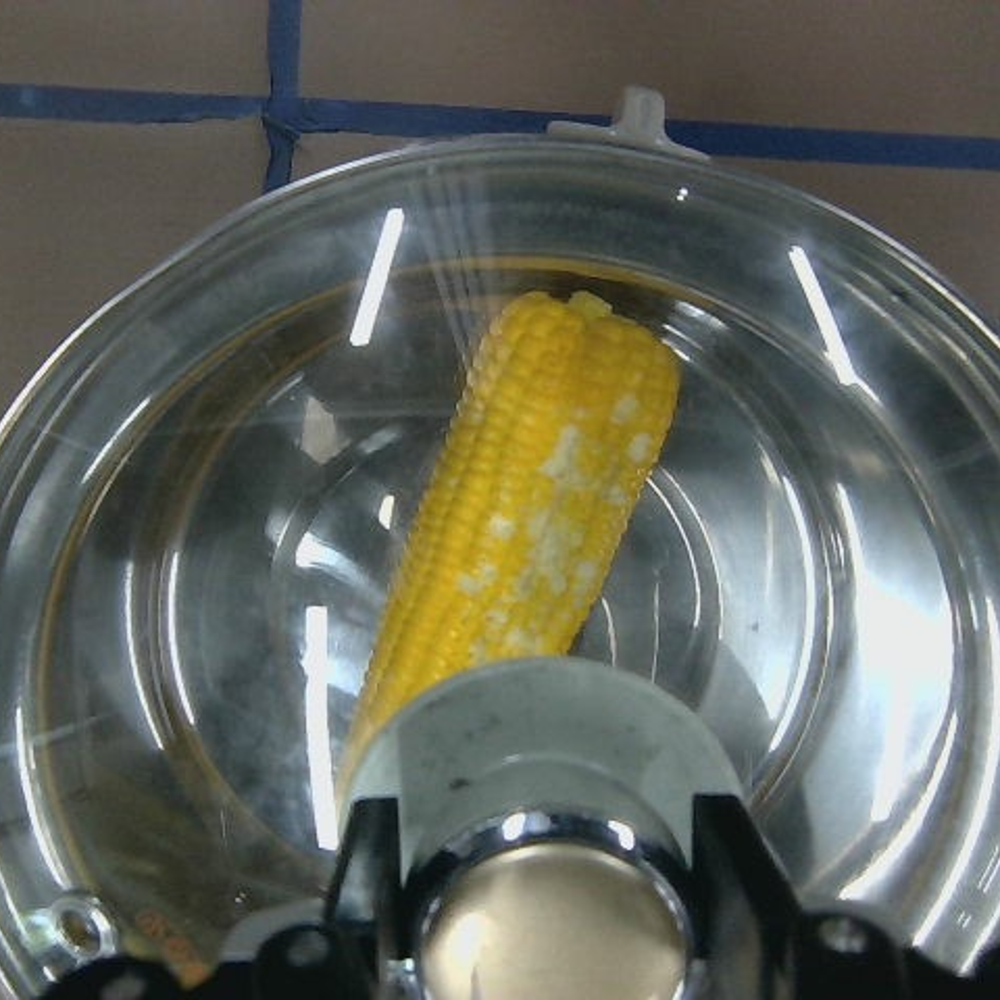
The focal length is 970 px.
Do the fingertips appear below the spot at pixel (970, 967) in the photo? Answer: No
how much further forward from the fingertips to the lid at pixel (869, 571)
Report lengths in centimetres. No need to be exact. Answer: Approximately 10 cm
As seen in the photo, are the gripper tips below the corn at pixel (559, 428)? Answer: Yes
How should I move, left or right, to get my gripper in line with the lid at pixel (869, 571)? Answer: Right
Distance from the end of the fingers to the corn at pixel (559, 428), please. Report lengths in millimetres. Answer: Approximately 101 mm
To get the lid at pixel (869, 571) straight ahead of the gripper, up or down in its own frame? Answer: Up
